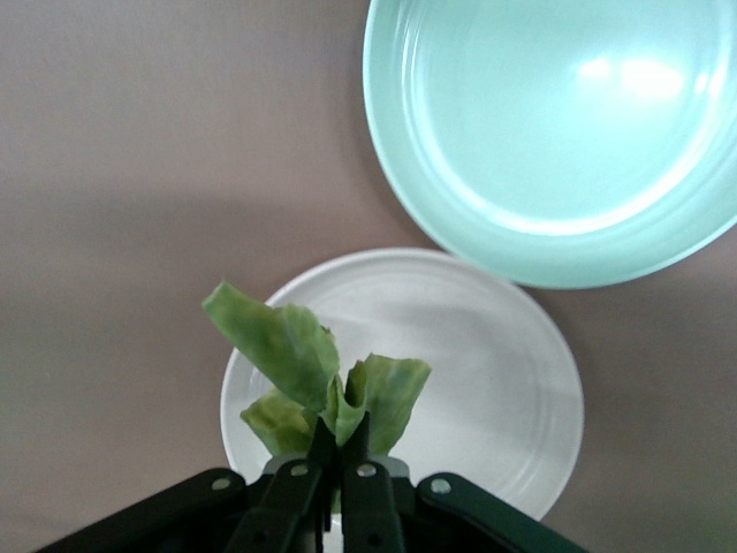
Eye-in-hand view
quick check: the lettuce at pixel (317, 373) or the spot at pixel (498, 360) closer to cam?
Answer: lettuce at pixel (317, 373)
